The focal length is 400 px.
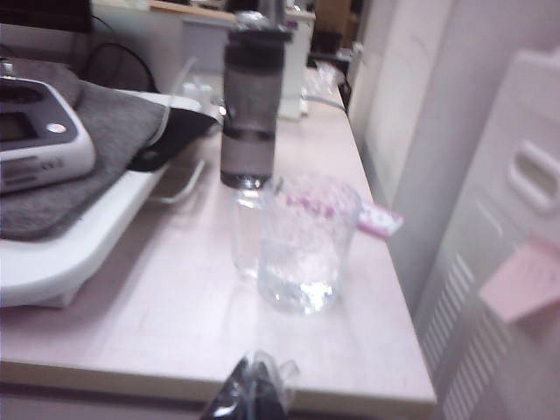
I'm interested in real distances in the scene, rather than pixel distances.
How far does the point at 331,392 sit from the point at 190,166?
376 millimetres

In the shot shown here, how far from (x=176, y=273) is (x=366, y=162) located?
1.653 ft

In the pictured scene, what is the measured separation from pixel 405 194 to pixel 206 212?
0.264 metres

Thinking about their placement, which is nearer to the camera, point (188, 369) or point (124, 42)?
point (188, 369)

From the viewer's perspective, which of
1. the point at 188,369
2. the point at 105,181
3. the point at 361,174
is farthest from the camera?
the point at 361,174

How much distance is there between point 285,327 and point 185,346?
7.7cm

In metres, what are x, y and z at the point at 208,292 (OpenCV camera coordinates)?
(-0.068, 0.070, 0.343)

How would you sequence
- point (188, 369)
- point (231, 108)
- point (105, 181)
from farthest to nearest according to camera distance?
point (231, 108) > point (105, 181) > point (188, 369)

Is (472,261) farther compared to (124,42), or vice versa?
(124,42)

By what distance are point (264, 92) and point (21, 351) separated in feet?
1.098

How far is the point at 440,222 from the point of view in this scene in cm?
54.6

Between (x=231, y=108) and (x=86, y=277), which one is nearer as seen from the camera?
(x=86, y=277)

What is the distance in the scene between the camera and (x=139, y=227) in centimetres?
41.6

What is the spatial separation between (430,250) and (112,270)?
16.47 inches

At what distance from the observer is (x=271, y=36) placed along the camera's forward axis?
419 millimetres

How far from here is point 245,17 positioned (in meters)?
0.445

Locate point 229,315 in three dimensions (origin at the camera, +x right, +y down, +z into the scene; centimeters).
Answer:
(-4.7, 8.5, 32.3)

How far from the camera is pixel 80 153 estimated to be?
34.0 cm

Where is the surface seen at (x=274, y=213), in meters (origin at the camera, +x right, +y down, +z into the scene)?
(-0.010, 0.002, 0.289)

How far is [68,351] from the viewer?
278mm

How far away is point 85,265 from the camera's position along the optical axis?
0.277m

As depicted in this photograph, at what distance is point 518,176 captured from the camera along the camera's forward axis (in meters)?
0.381

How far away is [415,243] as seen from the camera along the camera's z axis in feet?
1.861
